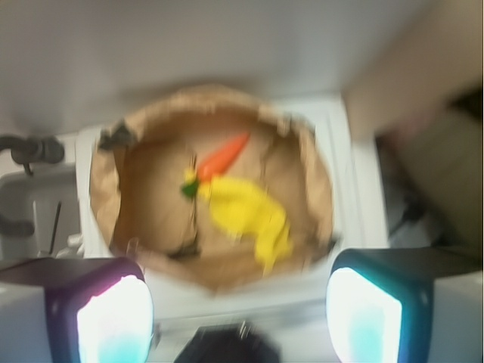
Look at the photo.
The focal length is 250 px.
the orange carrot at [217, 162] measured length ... 8.9 cm
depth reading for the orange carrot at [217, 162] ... 36.2 cm
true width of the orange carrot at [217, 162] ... 3.0 cm
